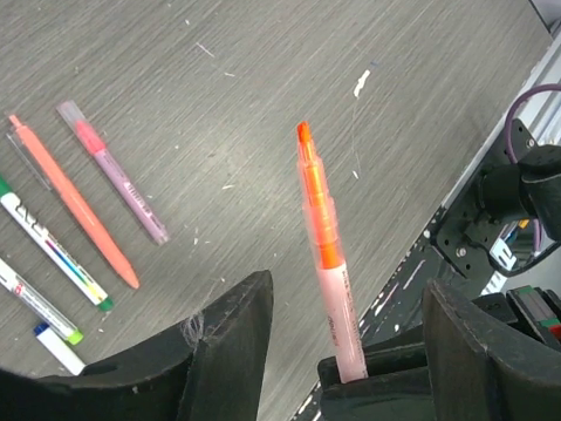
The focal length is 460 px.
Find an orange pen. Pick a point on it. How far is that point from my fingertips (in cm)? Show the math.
Where the fingertips would meet: at (342, 278), depth ~ 14.9 cm
Orange pen: at (22, 136), depth ~ 30.6 cm
Ahead = object depth - fingertip depth = 30.6 - 14.9 = 15.7 cm
Right of the fingertips ~ -21.8 cm
Down from the fingertips ~ -7.7 cm
Straight-line distance = sqrt(ahead**2 + right**2 + down**2) = sqrt(15.7**2 + (-21.8)**2 + (-7.7)**2) = 27.9 cm
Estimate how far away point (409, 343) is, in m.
0.171
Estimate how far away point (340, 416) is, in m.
0.158
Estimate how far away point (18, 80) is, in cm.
31.2
